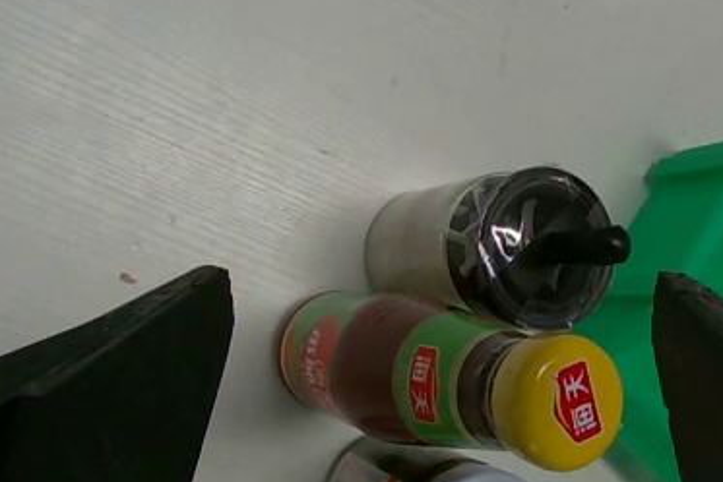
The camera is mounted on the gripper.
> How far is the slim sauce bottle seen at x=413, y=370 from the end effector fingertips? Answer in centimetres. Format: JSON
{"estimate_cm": 8.2}
